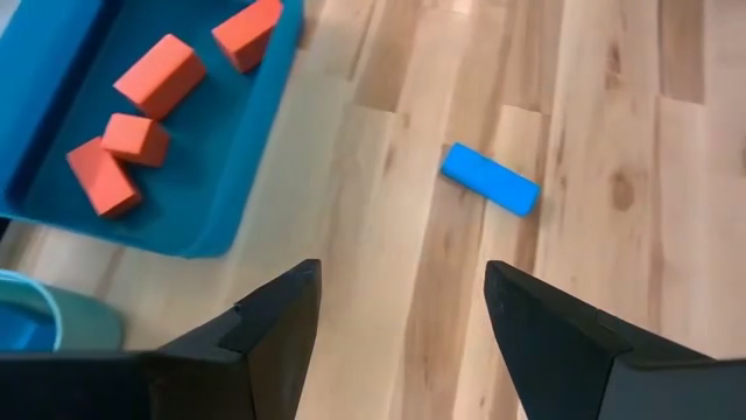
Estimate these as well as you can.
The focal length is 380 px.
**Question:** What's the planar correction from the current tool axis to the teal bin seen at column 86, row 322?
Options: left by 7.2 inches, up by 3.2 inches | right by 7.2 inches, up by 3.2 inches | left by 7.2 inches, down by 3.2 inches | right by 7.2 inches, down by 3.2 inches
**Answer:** left by 7.2 inches, down by 3.2 inches

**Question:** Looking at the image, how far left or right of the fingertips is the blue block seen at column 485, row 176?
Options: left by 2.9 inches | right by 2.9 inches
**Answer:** right by 2.9 inches

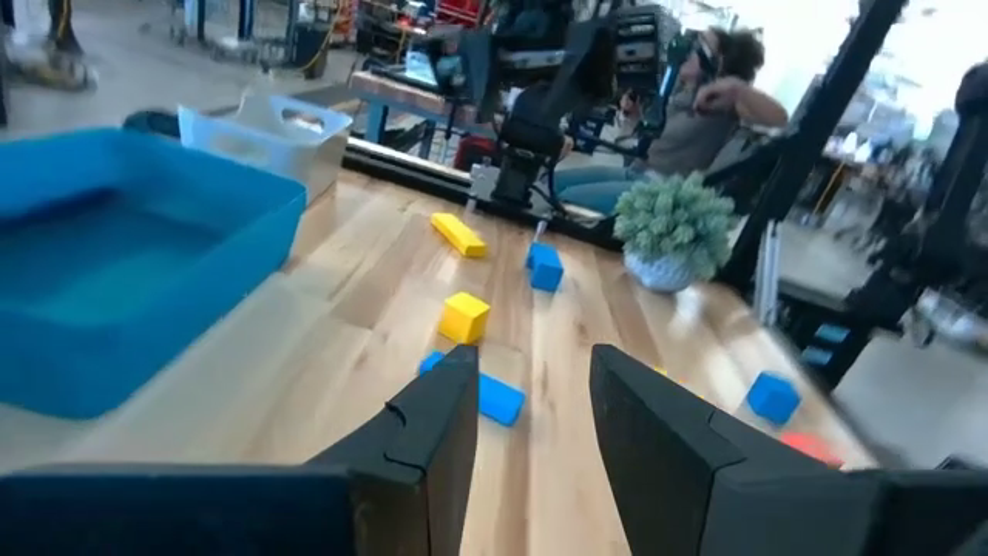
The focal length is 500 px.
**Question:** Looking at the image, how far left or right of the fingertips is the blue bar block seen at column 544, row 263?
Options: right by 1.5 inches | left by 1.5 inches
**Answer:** right by 1.5 inches

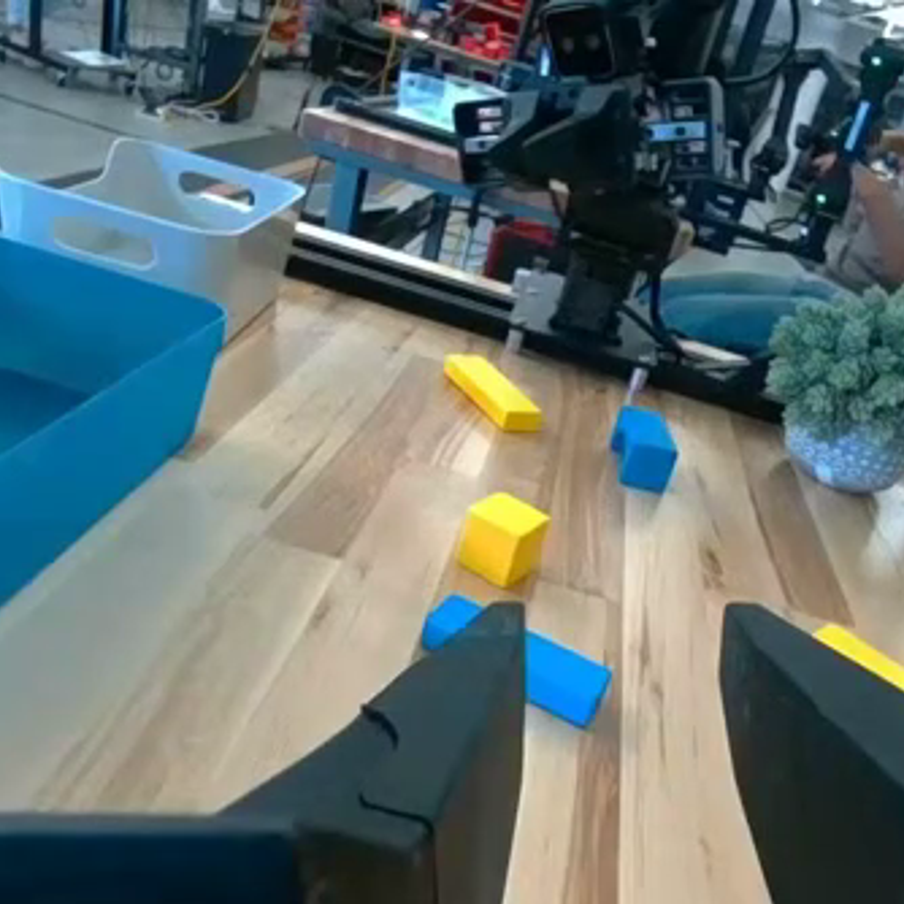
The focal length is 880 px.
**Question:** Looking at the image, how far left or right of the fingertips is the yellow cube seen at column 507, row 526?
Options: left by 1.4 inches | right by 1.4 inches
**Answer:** left by 1.4 inches

